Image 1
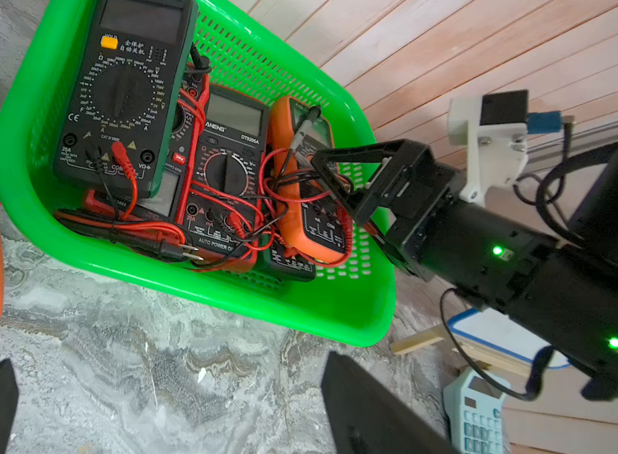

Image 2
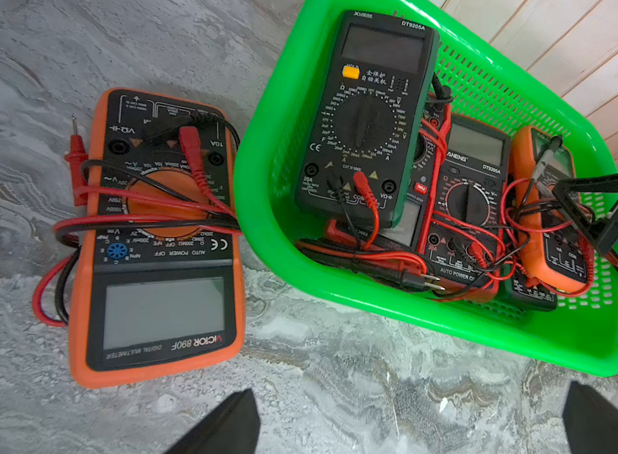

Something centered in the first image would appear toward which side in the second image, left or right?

right

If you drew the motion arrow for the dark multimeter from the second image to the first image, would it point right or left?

left

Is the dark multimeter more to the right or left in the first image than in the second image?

left

